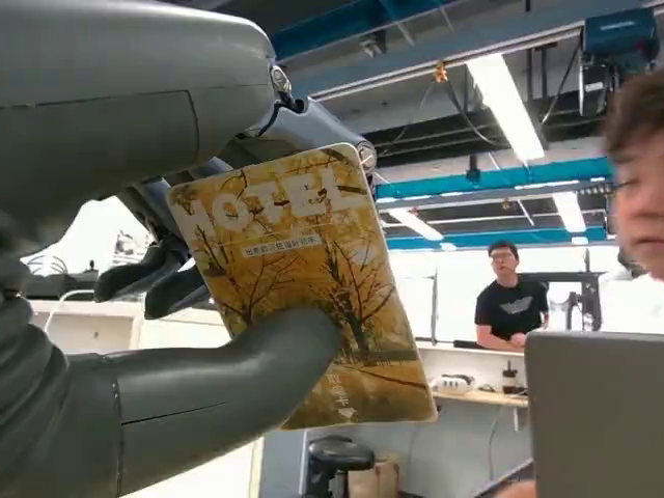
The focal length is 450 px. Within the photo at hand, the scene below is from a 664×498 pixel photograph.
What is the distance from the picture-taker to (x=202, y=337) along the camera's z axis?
0.53m

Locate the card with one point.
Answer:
(302,280)

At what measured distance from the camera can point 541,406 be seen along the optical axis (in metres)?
0.15

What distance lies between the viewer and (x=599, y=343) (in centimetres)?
14.8

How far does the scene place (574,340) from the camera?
0.497 ft
